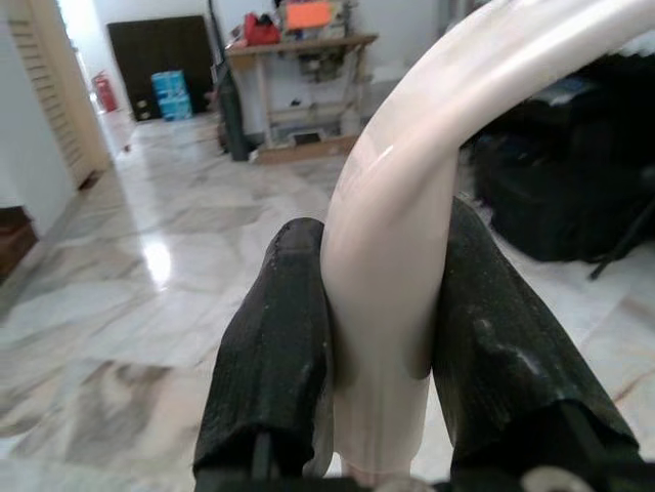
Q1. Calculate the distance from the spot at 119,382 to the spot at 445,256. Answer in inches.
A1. Looks like 48.9 inches.

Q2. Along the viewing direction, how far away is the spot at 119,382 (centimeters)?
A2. Approximately 110.2 centimeters.

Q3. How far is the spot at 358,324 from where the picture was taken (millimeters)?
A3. It's roughly 68 millimeters from the lens.

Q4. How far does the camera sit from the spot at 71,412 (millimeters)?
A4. It's 1029 millimeters away.

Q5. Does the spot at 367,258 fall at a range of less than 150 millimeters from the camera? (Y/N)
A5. Y

